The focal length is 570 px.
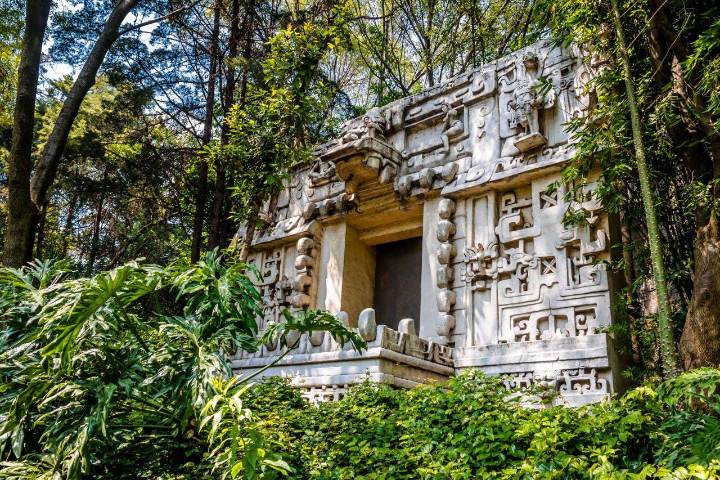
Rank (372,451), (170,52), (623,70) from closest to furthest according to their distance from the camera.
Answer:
(372,451)
(623,70)
(170,52)

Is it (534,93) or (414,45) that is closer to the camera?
(534,93)

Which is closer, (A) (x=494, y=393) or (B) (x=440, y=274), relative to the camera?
(A) (x=494, y=393)

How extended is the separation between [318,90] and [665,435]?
749cm

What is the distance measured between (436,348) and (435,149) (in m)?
3.24

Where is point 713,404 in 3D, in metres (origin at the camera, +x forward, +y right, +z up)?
(2.98, 1.87, -0.87)

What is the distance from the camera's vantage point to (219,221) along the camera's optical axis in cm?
958

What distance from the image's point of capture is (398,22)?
577 inches

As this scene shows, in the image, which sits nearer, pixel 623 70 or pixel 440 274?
pixel 623 70

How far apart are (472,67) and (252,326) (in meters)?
11.5

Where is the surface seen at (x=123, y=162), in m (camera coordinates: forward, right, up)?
(12.50, -5.23, 1.72)

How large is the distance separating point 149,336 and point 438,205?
416cm

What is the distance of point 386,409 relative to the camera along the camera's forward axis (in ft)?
14.9

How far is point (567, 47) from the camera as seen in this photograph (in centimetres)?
721

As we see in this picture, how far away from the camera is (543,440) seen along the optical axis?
3107mm

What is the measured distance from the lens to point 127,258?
1266cm

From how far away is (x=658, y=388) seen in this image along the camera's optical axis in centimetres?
327

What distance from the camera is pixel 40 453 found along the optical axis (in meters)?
3.67

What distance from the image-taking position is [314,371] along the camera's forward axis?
6.07 meters

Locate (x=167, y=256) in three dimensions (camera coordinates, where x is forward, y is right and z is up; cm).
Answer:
(1247, -425, -36)

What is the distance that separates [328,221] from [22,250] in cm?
460

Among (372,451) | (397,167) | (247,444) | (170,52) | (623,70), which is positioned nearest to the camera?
(247,444)

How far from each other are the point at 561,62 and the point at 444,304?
3456 millimetres
